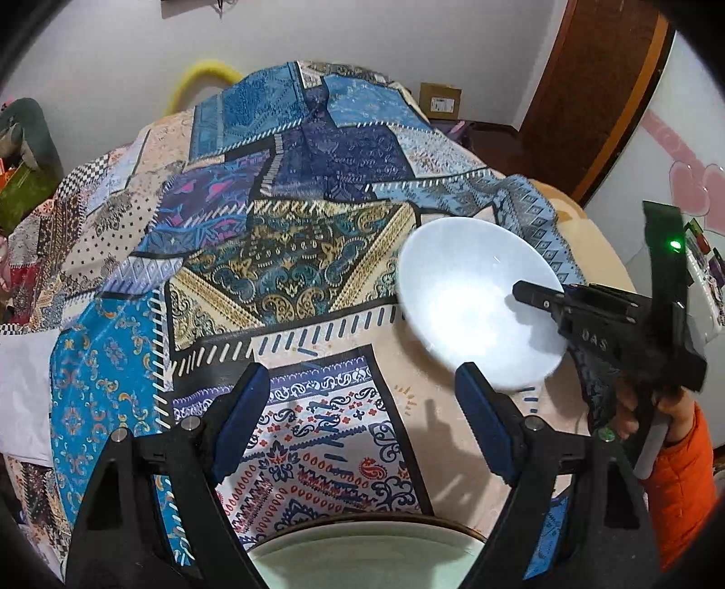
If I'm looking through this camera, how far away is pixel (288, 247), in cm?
22 cm
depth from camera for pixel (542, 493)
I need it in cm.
4 cm
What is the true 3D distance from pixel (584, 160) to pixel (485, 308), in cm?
188 cm
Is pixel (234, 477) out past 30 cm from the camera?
no
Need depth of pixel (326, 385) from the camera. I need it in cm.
18 cm
